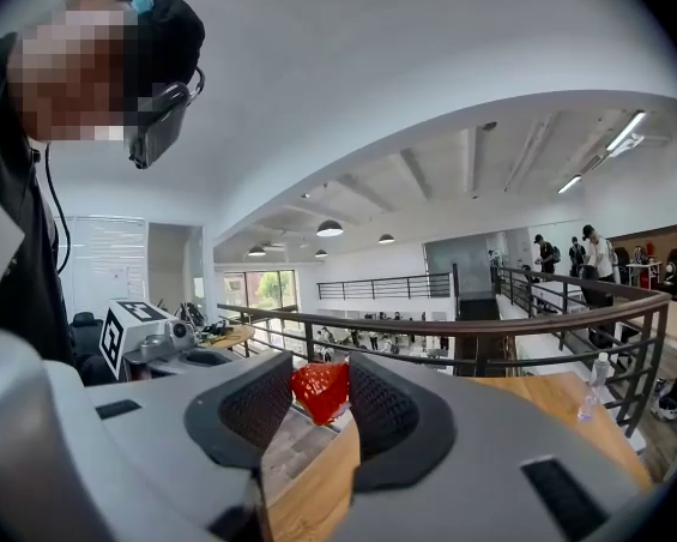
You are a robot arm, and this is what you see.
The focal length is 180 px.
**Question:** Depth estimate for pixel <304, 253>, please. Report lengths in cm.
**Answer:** About 628 centimetres

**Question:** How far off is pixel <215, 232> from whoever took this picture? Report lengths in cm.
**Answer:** About 229 centimetres

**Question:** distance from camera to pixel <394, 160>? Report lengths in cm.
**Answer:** About 303 centimetres

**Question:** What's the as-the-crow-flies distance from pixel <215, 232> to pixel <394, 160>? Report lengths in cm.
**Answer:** About 329 centimetres

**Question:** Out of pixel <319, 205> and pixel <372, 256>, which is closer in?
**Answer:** Pixel <319, 205>

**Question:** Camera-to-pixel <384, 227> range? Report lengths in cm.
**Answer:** About 577 centimetres

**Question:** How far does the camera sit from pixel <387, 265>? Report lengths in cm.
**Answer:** About 593 centimetres

